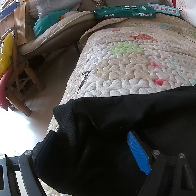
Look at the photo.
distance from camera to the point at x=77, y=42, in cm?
58.6
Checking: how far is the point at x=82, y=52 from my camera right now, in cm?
32.5
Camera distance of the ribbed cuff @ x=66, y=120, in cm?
10.7
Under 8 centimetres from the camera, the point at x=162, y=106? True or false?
false
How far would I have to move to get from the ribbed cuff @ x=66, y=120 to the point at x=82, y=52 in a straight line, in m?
0.286
